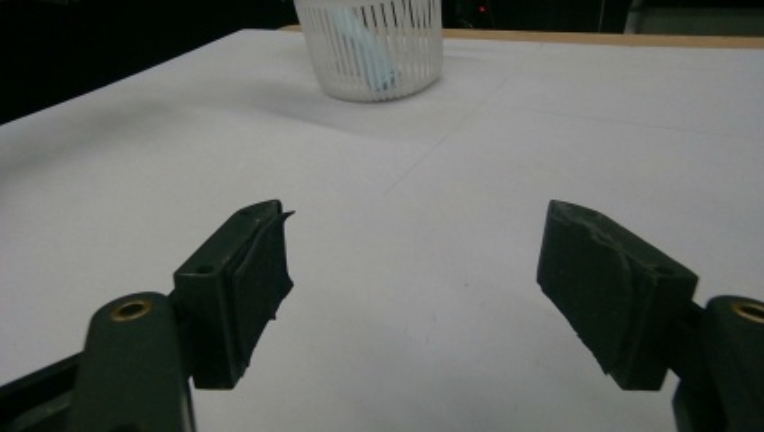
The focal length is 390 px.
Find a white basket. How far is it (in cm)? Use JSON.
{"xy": [375, 40], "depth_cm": 30.7}
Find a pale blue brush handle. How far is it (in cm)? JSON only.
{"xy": [375, 63], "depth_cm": 31.8}
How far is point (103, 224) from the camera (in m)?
0.263
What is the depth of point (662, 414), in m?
0.126
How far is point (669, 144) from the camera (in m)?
0.233
